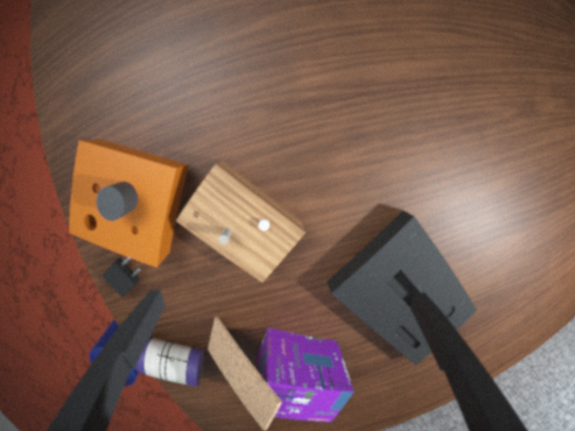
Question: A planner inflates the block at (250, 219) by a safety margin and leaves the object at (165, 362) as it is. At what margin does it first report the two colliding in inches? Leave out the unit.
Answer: 6

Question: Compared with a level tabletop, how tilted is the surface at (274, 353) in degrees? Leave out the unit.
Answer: 90

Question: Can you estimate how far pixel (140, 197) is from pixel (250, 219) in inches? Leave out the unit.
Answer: 4

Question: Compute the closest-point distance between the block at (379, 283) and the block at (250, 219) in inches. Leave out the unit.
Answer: 3

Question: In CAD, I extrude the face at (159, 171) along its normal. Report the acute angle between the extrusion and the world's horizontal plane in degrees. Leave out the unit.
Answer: 89

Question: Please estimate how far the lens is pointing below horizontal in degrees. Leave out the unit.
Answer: 75

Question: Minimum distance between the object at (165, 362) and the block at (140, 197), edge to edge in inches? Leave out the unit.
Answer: 5

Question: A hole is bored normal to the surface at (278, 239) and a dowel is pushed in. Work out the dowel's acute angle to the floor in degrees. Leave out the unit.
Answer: 90

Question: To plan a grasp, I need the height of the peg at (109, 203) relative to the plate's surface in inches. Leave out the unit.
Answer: 1

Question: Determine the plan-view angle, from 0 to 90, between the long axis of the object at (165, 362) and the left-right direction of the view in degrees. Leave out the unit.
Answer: 11

